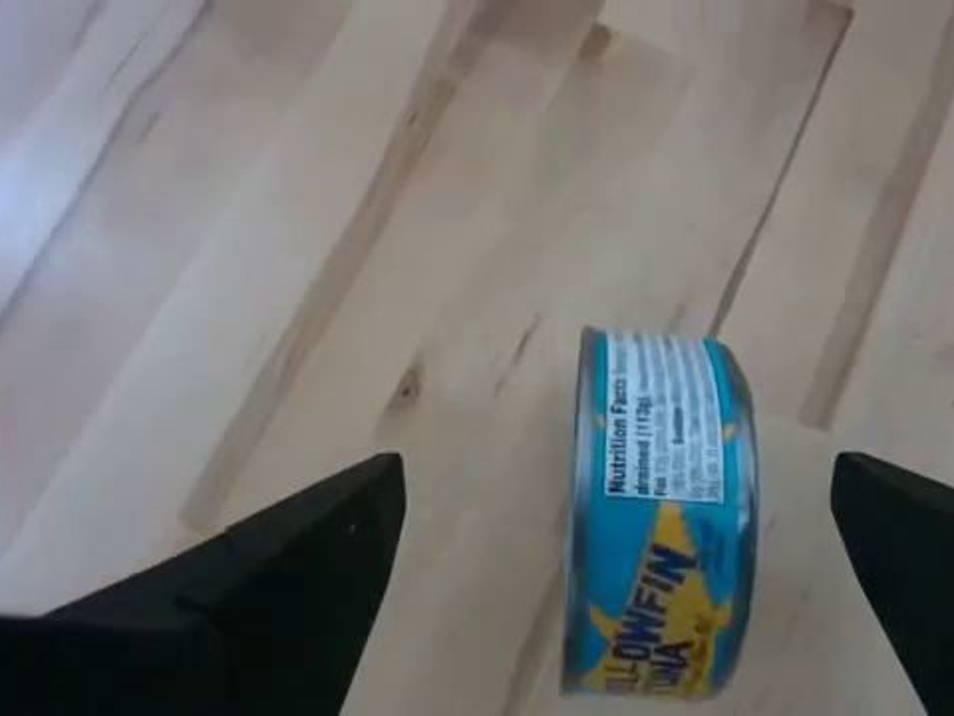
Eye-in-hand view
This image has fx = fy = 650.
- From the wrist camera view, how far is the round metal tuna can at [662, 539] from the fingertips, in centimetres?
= 1.7
